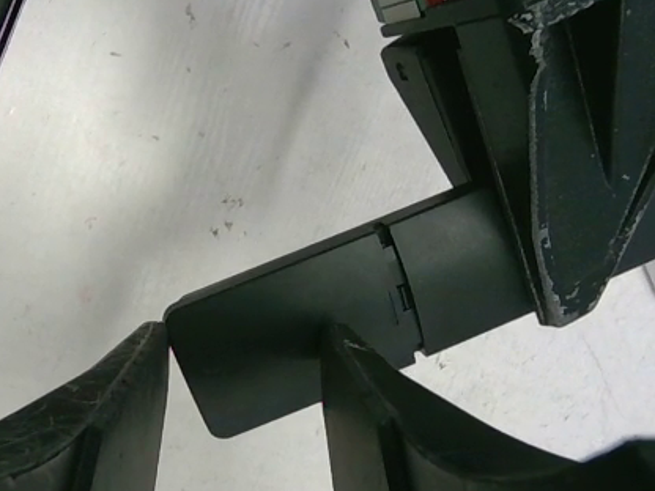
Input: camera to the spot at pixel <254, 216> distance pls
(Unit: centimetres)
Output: The depth is 30.2 centimetres.
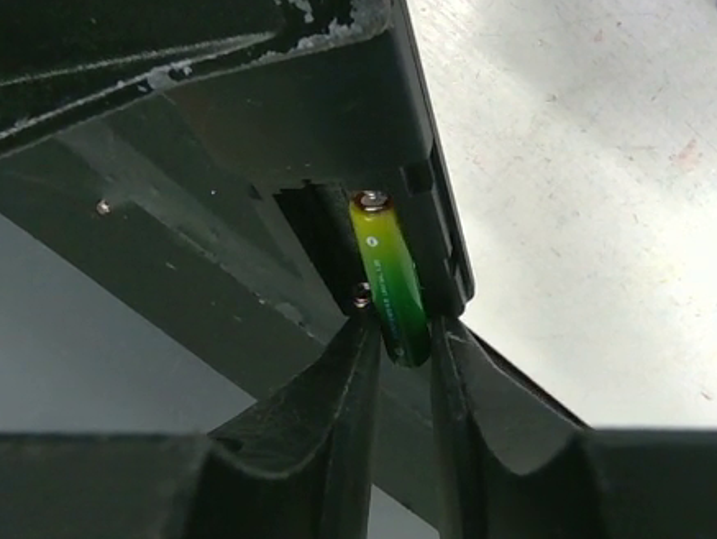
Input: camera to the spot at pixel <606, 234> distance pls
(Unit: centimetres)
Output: The depth is 25.2 centimetres.
